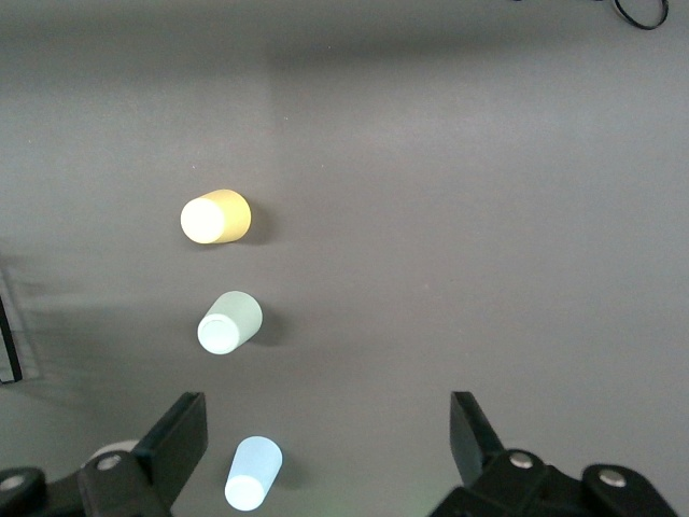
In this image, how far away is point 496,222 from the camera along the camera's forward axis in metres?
0.58

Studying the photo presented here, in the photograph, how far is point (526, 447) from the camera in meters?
0.65

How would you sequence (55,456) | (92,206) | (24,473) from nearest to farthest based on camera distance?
(24,473) < (92,206) < (55,456)

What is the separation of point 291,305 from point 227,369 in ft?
0.48

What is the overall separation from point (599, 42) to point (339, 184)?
38.5cm

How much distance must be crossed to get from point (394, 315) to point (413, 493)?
12.00 inches

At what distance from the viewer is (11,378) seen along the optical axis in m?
0.66

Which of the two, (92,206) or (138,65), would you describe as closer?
(138,65)

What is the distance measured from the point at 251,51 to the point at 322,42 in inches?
3.79

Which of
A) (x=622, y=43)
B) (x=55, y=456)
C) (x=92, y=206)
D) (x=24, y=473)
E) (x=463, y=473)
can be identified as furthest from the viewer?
(x=55, y=456)

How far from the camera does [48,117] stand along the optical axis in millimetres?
583

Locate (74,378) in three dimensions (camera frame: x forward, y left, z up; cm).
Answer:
(65.6, 43.3, -18.8)

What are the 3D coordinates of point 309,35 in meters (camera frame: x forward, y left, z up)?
(0.549, 0.050, 0.299)

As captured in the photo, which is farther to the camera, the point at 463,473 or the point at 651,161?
the point at 651,161

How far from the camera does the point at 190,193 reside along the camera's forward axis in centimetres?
59.5

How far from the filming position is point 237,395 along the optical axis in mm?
651

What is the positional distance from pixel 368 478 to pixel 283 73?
62.5 centimetres

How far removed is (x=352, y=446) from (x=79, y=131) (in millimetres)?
620

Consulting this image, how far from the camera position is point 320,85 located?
1.839 feet

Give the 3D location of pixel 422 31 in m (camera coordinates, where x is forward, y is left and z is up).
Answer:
(0.543, -0.099, 0.300)

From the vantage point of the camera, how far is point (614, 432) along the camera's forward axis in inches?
25.06

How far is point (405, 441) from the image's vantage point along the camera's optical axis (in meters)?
0.65

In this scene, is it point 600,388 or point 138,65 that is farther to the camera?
point 600,388
